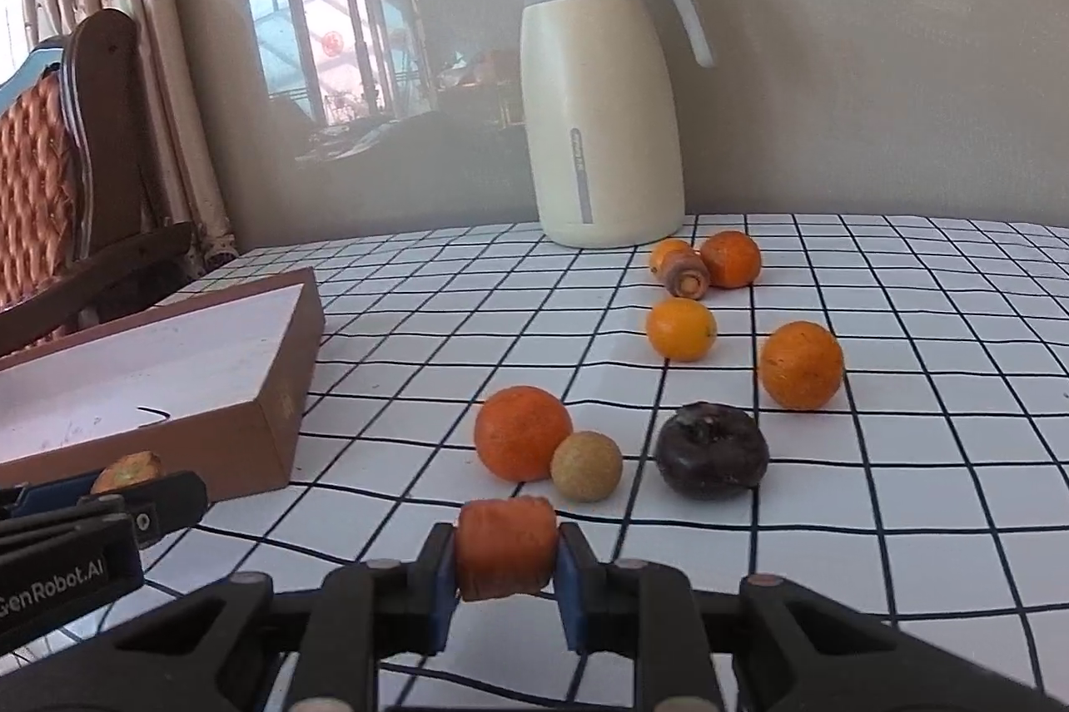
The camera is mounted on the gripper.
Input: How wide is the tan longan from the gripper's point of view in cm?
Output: 2.7 cm or so.
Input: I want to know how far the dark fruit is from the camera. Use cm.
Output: 21.6 cm or so.
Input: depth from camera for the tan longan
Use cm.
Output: The depth is 22.6 cm.
